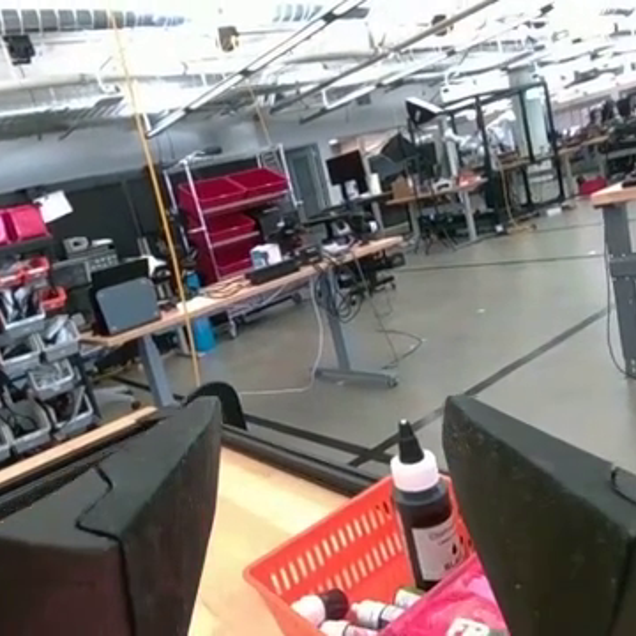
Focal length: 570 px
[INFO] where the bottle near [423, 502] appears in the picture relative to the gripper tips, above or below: below
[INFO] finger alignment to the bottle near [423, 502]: 7.7 centimeters right; 16.2 centimeters down
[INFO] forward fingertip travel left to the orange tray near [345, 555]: 20.5 centimeters
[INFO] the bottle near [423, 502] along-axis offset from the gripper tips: 18.1 centimeters
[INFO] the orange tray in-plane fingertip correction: 3.6 centimeters right; 22.3 centimeters down
